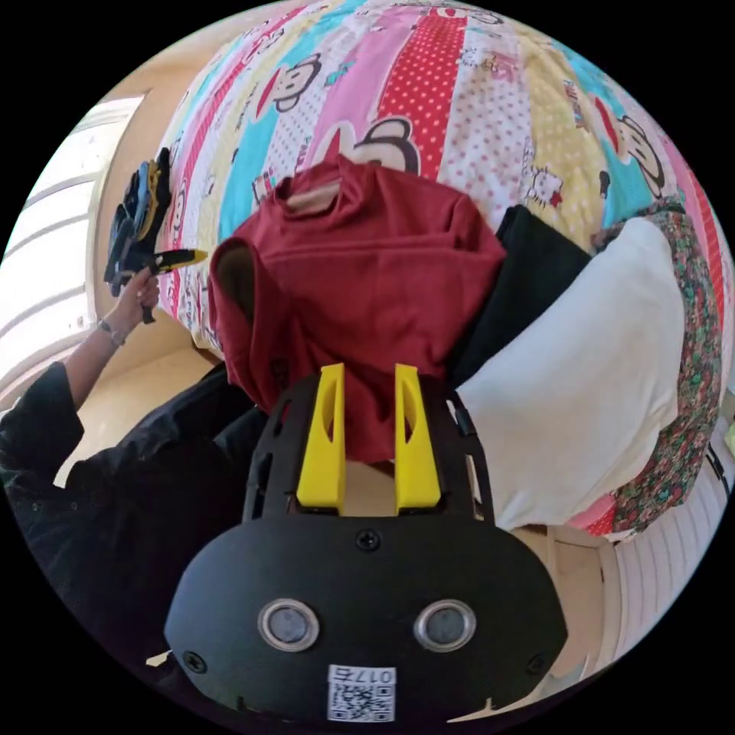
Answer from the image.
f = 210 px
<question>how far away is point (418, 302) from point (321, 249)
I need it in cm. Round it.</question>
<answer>roughly 14 centimeters</answer>
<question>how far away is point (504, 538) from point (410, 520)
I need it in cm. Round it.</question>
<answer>roughly 3 centimeters</answer>
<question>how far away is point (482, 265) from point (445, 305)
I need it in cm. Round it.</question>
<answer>roughly 6 centimeters</answer>
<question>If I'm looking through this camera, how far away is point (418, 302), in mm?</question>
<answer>roughly 213 millimeters</answer>
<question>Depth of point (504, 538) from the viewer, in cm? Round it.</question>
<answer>roughly 4 centimeters</answer>
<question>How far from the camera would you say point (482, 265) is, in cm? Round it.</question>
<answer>roughly 17 centimeters</answer>
